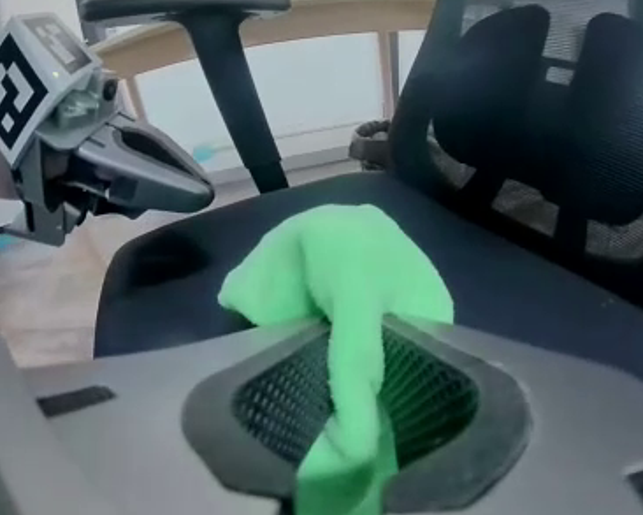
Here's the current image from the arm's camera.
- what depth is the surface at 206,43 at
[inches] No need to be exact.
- About 9 in.
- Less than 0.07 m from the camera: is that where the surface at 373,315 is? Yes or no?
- No.
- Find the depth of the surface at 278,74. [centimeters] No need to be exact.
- About 116 cm.
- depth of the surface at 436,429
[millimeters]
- About 86 mm.
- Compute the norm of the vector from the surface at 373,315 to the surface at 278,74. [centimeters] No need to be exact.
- About 144 cm.
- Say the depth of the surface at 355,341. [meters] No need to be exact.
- About 0.11 m.
